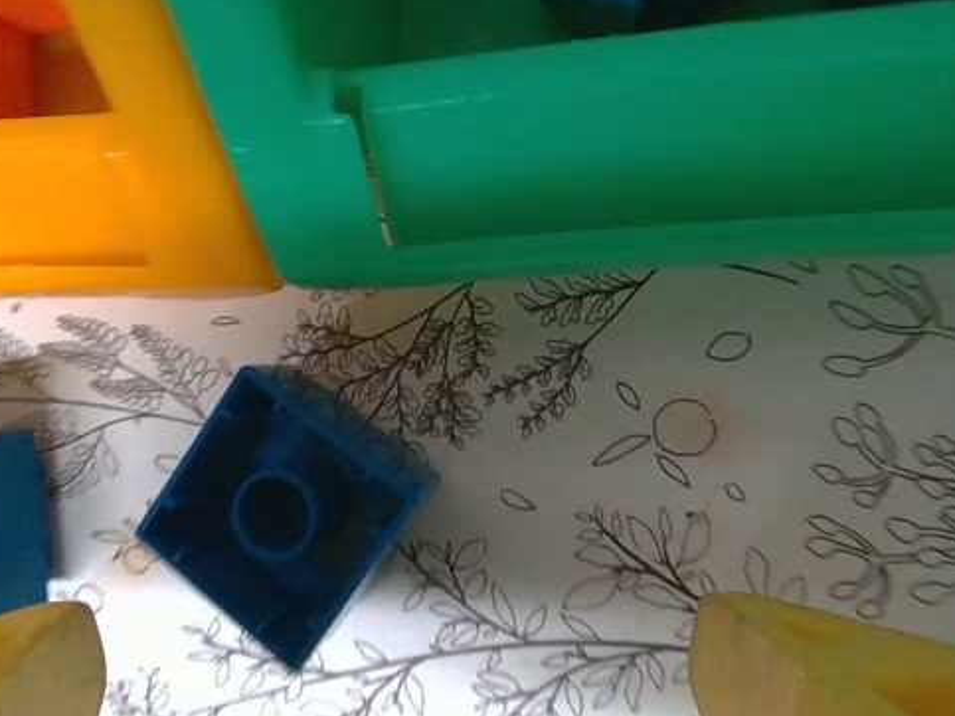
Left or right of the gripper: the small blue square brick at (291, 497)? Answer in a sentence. For alignment with the small blue square brick at (291, 497), the direction of travel is left.
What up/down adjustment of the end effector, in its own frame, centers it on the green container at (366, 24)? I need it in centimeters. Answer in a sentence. For the arm to point straight at the green container at (366, 24), its up/down shift in the gripper's own frame is 6.6 centimeters up.
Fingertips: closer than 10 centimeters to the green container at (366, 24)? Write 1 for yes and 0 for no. 1
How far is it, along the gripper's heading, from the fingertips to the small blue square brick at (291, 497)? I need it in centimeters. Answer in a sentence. Along the gripper's pointing direction, the small blue square brick at (291, 497) lies ahead of the fingertips by 2.8 centimeters.
